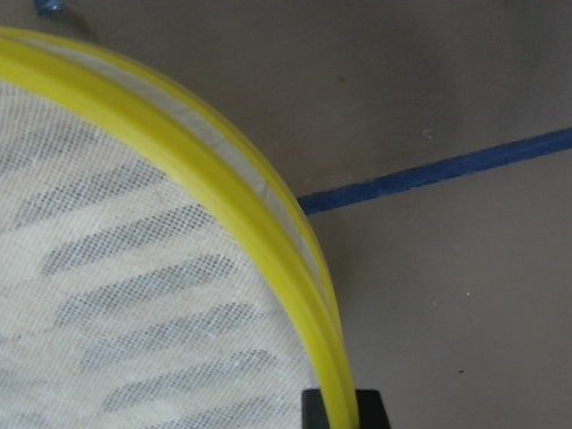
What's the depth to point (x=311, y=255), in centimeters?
14.8 centimeters
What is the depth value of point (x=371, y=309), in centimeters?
28.0 centimeters
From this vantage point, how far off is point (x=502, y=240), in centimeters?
26.9 centimeters
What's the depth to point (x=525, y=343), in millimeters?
280 millimeters
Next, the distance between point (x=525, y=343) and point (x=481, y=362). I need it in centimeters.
2.5 centimeters
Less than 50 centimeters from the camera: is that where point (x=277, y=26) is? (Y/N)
Y
